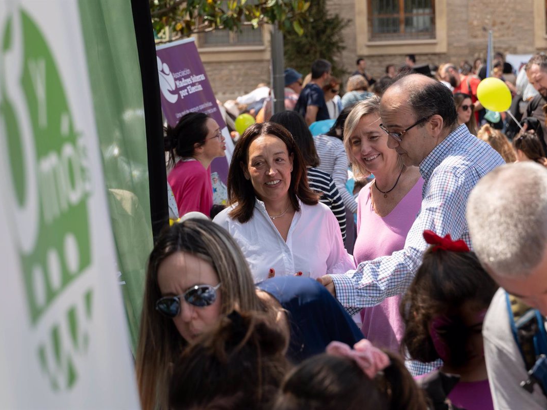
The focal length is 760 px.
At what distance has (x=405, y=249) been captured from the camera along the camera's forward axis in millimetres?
2819

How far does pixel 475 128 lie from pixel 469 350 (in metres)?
5.36

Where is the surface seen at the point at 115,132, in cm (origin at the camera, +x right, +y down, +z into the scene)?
(-55, -25, 263)

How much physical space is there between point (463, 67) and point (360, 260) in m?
18.0

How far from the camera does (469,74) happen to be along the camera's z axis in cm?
1713

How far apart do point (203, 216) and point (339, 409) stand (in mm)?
1433

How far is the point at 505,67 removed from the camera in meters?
16.6

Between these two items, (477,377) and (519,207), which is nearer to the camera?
(519,207)

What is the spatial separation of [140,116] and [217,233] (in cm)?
74

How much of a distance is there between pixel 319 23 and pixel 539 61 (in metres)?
17.3

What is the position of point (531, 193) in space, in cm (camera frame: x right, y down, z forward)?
(48, -2, 144)

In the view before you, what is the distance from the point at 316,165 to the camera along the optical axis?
15.6 feet

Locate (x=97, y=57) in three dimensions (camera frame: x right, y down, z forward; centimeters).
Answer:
(-59, -50, 257)

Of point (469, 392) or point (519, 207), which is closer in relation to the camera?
point (519, 207)

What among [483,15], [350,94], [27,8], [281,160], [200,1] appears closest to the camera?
[27,8]

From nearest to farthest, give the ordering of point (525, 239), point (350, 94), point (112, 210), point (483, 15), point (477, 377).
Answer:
point (525, 239) → point (477, 377) → point (112, 210) → point (350, 94) → point (483, 15)

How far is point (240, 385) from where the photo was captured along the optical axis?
5.51ft

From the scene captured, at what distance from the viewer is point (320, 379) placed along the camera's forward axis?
1474 mm

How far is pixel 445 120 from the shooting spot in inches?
122

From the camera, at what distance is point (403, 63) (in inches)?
984

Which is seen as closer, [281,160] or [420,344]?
[420,344]

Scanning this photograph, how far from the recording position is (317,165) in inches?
189

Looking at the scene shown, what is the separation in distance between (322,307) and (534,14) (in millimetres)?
25951
